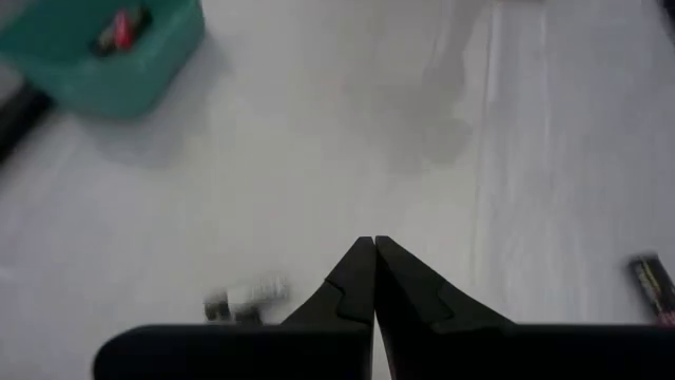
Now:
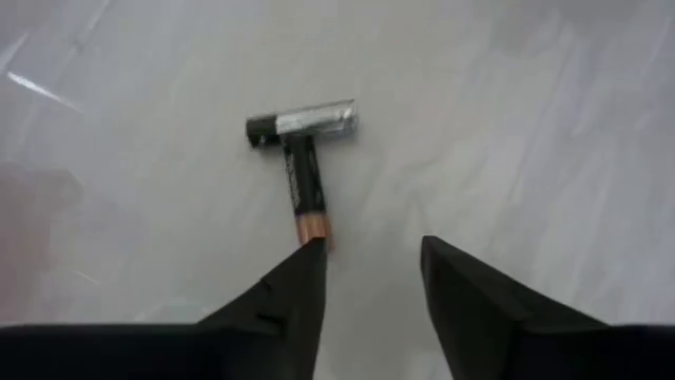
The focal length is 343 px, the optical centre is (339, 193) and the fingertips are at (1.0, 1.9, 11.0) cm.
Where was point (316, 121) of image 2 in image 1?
[257, 295]
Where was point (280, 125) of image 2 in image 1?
[229, 302]
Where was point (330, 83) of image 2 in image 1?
[264, 261]
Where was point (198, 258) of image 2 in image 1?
out of view
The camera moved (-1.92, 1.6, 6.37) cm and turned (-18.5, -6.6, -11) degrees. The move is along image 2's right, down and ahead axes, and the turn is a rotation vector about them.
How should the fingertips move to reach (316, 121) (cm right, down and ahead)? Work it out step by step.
In image 1: (257, 295)
Lens distortion: small
With the camera's turn undone = (257, 295) rotated by (18.5, 6.6, 11) degrees = (293, 168)
Disparity in y = 168 - 121 = 47 px
Pixels from centre = 168 - 193 = -25 px
Depth = (focal length * move down - pixels from centre * move ahead) / disparity = (343 * 1.6 - (-25) * 6.37) / 47 = (548.8 - (-159.25)) / 47 = 708.05 / 47 = 15.1 cm
Right of the camera = (x - centre x) * depth / focal length = (316 - 339) * 15.1 / 343 = -1.0 cm
Down from the camera = (y - centre y) * depth / focal length = (121 - 193) * 15.1 / 343 = -3.2 cm
From the fingertips = (right, down, depth) - fingertips = (-1.0, -3.2, 15.1) - (1.0, 1.9, 11.0) = (-2.0, -5.1, 4.1) cm
Would closing now pinch that exact spot? no
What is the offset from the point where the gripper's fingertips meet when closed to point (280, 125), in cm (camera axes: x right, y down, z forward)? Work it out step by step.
In image 1: (229, 302)
Lens distortion: small
With the camera's turn undone = (229, 302) rotated by (18.5, 6.6, 11) degrees = (267, 169)
Disparity in y = 169 - 125 = 44 px
Pixels from centre = 169 - 193 = -24 px
Depth = (focal length * move down - pixels from centre * move ahead) / disparity = (343 * 1.6 - (-24) * 6.37) / 44 = (548.8 - (-152.88)) / 44 = 701.68 / 44 = 15.9 cm
Right of the camera = (x - centre x) * depth / focal length = (280 - 339) * 15.9 / 343 = -2.7 cm
Down from the camera = (y - centre y) * depth / focal length = (125 - 193) * 15.9 / 343 = -3.2 cm
From the fingertips = (right, down, depth) - fingertips = (-2.7, -3.2, 15.9) - (1.0, 1.9, 11.0) = (-3.7, -5.1, 4.9) cm
Would closing now pinch that exact spot? no
